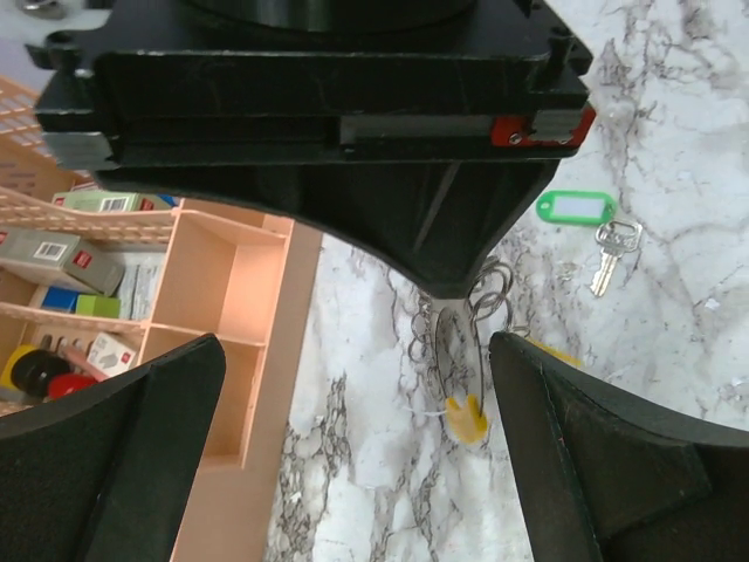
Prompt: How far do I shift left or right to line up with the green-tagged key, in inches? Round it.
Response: Right 5 inches.

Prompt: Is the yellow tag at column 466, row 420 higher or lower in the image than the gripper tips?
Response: Lower.

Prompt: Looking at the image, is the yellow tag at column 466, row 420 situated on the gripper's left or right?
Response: Right.

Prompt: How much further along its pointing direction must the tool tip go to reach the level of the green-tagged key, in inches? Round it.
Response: Approx. 6 inches.

